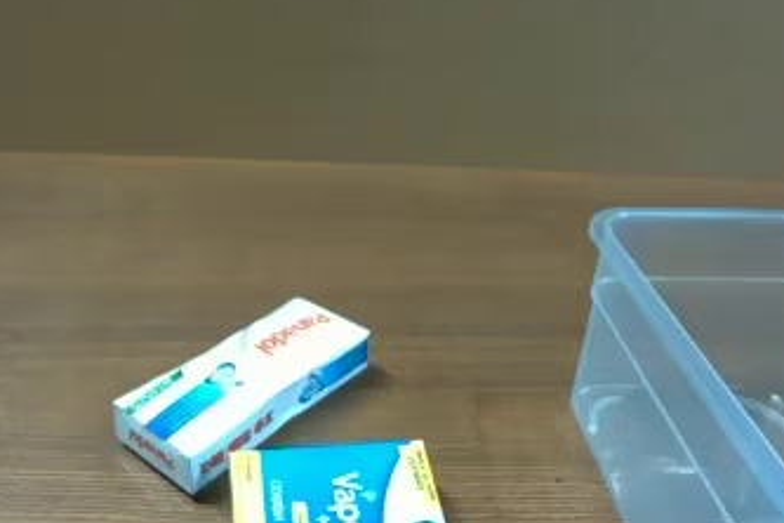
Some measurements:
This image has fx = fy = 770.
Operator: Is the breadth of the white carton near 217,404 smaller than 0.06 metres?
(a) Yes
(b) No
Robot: a
